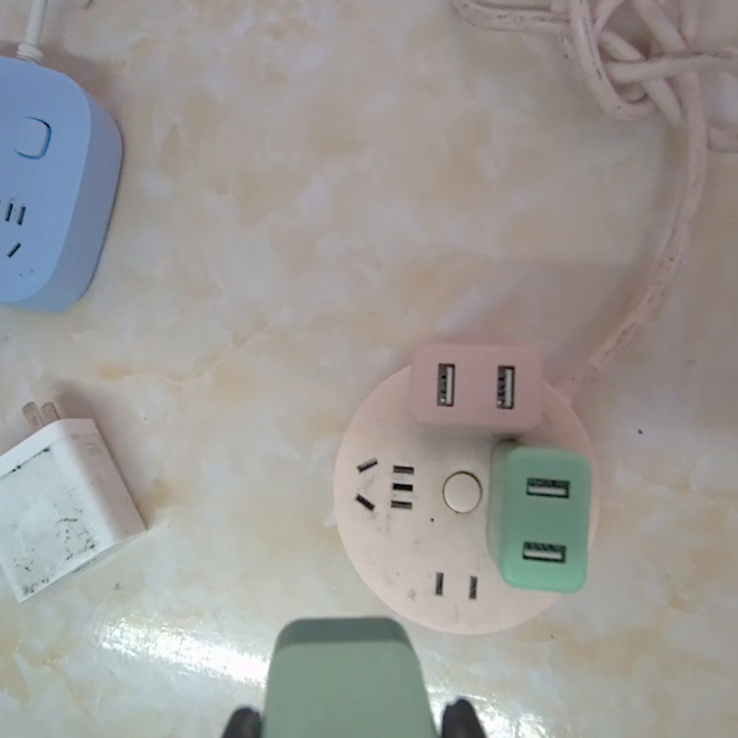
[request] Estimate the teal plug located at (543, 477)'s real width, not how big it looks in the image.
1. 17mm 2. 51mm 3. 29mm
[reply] 3. 29mm
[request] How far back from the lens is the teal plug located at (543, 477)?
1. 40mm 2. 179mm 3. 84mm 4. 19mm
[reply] 2. 179mm
